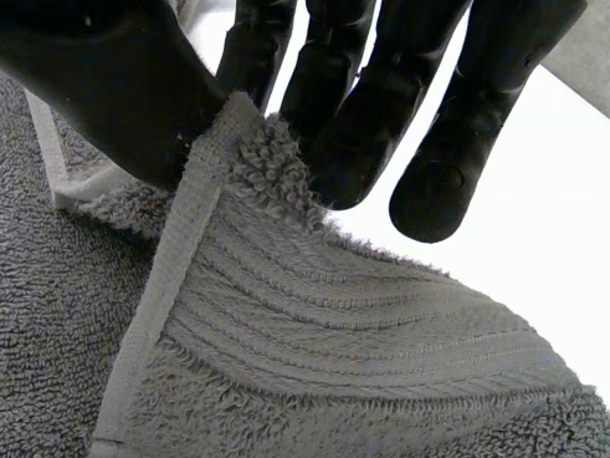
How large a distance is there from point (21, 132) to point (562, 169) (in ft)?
1.407

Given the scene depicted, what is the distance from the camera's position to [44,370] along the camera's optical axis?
5.29 inches

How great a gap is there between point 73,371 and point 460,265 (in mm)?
256

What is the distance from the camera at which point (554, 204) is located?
0.401 m

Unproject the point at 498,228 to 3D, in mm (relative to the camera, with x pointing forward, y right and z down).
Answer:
(357, 137, 0)

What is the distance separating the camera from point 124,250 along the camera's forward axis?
0.169m

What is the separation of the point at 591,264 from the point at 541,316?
0.076 m

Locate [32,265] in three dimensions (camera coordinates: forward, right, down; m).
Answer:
(0.152, -0.088, 0.012)

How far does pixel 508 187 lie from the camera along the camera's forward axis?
38.9cm

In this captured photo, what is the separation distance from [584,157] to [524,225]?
173 mm

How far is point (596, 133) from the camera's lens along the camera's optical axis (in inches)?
21.76

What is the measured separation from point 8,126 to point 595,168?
0.494 m

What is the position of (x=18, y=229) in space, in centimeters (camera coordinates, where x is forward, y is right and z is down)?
(15.8, -9.6, 0.0)

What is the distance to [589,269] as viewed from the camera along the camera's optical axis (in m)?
0.372

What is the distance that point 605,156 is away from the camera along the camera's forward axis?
516mm

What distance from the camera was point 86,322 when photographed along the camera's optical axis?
0.489 ft

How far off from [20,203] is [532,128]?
45.5 cm

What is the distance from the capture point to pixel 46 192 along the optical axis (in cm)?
17.0
